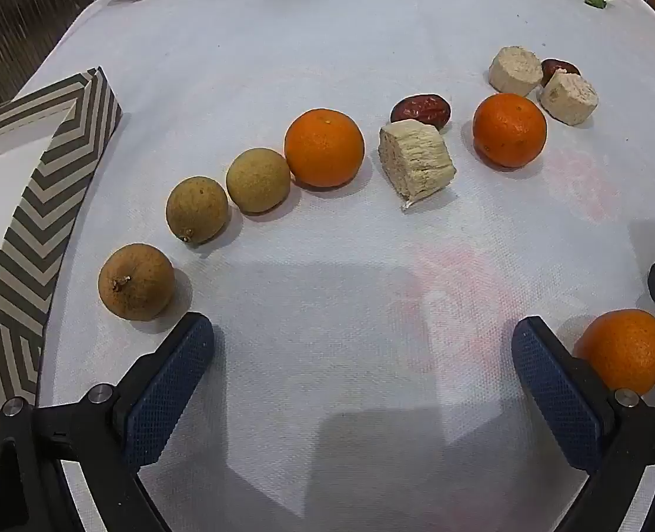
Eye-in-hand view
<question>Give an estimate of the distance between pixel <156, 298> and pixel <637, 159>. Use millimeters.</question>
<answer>243 millimeters</answer>
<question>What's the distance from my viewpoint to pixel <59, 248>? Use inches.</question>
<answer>5.3 inches</answer>
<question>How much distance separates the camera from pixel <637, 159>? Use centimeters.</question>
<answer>14.2 centimeters</answer>
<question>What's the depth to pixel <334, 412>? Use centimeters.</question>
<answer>10.5 centimeters</answer>
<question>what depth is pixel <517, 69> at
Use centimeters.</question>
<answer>15.4 centimeters</answer>
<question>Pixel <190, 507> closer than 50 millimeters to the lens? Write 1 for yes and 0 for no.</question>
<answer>0</answer>
